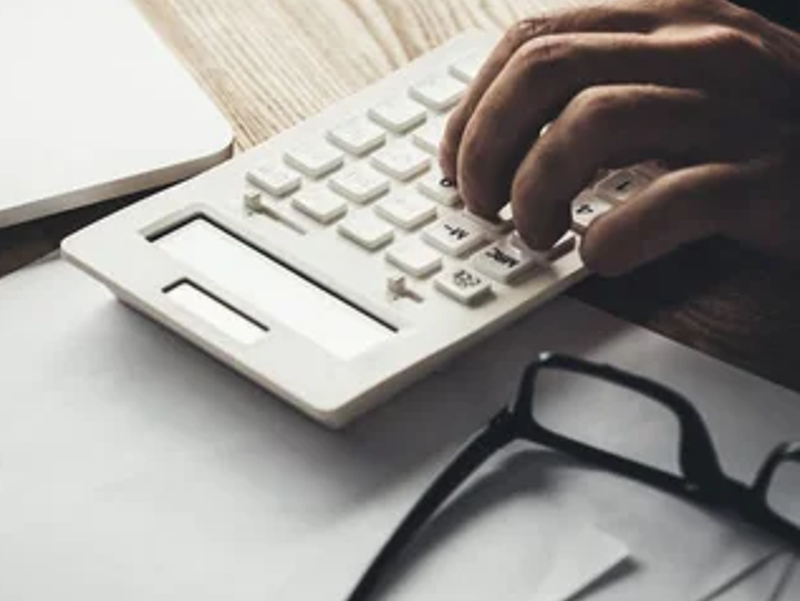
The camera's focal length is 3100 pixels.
The eyeglasses temple arm lies at roughly 0.82 m from the camera.
